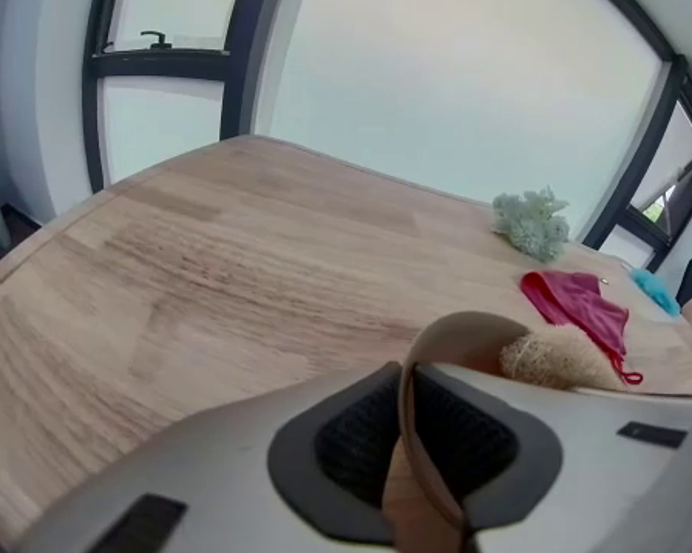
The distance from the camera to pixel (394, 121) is 656 mm.
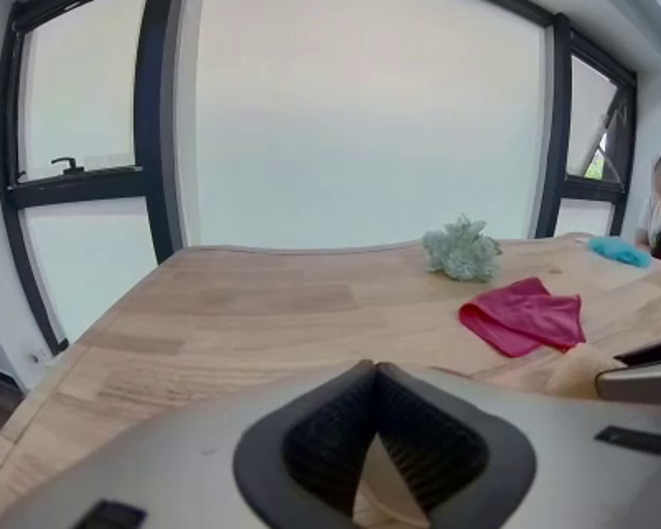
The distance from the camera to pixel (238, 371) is 246 mm.
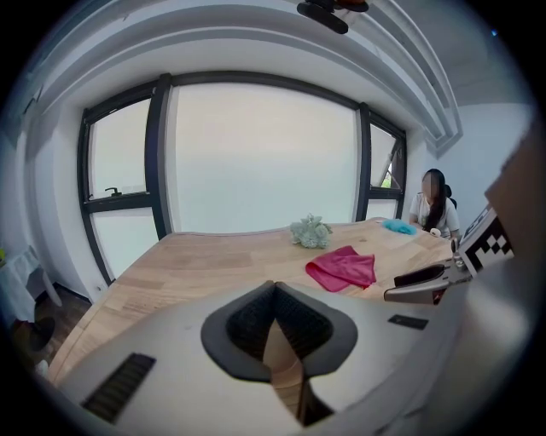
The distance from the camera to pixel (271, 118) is 784 mm.
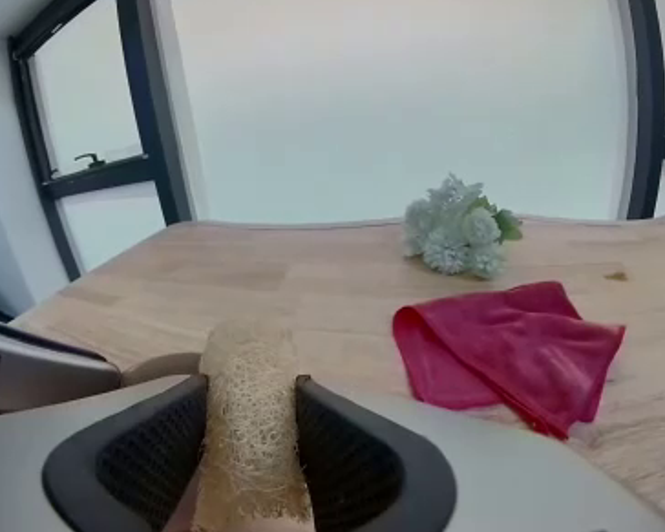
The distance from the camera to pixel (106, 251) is 1036 mm.
